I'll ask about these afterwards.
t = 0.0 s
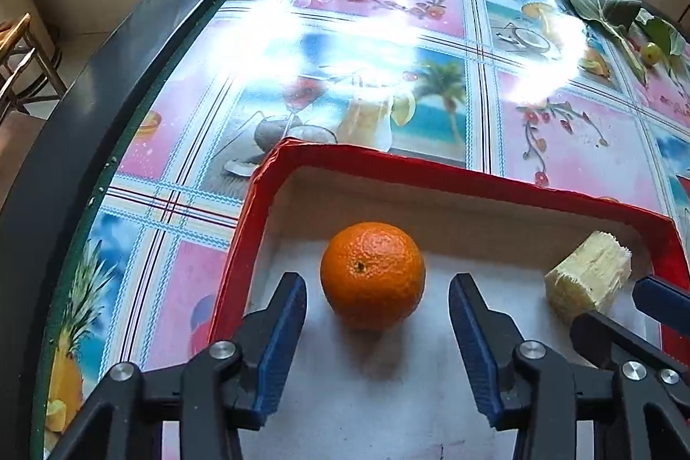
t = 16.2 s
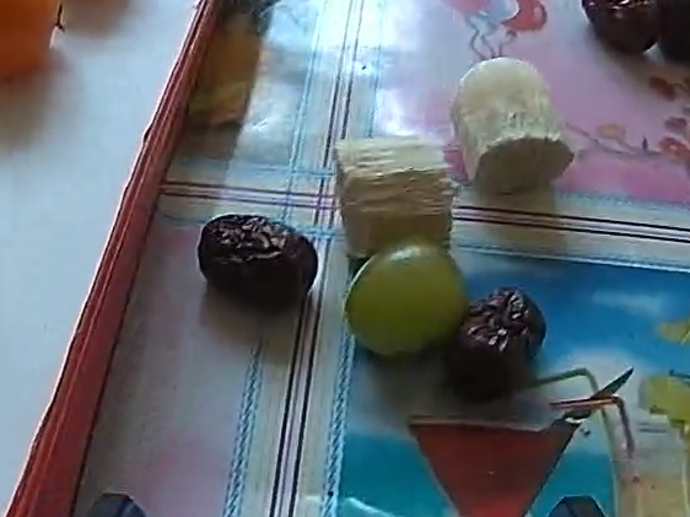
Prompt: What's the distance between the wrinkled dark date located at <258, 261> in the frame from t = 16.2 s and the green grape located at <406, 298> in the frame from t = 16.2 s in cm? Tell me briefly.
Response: Somewhere around 3.3 cm.

